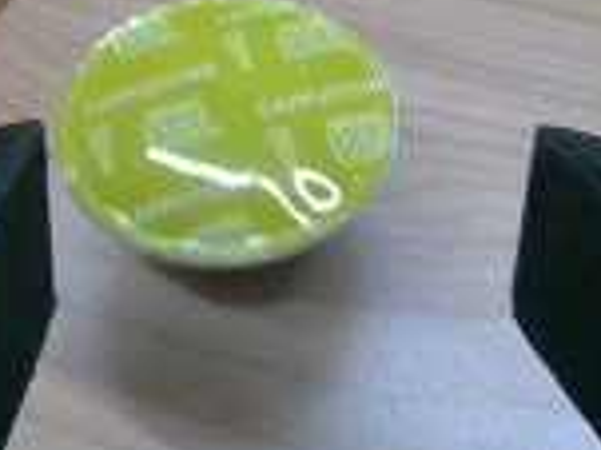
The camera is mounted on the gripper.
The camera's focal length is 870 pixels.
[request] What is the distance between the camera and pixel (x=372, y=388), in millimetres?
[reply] Estimated at 150 millimetres.
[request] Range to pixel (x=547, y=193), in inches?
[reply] Close to 3.5 inches.
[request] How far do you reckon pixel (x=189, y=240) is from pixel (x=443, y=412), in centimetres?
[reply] Straight line: 5.5 centimetres.
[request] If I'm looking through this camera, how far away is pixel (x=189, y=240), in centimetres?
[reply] About 12.3 centimetres from the camera.
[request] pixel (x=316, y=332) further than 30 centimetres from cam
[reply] no
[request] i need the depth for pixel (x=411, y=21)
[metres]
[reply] Roughly 0.193 metres.
